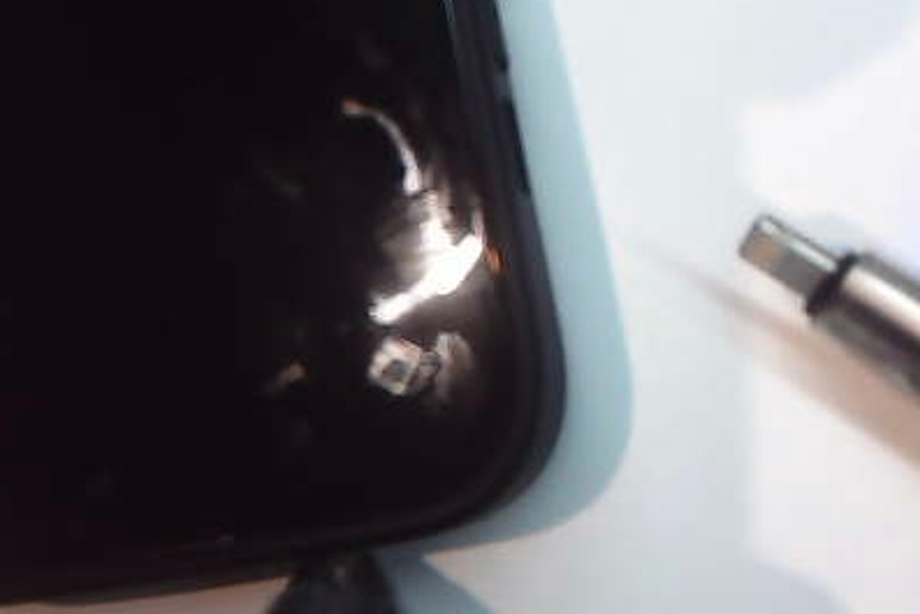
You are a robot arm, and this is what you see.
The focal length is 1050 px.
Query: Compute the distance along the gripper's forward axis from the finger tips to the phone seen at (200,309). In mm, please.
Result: 16 mm.
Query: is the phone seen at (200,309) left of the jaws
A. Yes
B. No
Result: A
